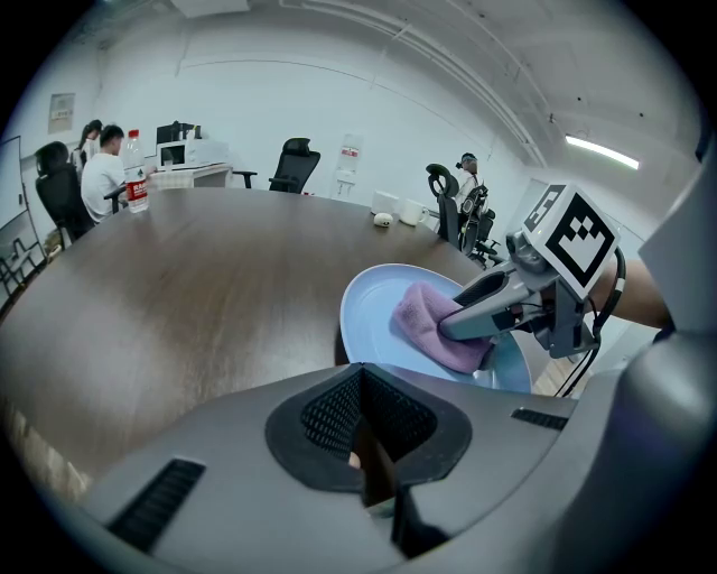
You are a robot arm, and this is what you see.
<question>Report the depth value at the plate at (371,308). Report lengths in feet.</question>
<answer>0.7 feet</answer>
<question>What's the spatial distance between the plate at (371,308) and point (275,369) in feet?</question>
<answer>0.4 feet</answer>
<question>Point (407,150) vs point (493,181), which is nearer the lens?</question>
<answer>Point (407,150)</answer>
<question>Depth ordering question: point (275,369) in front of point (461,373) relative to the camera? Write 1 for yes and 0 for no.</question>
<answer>1</answer>
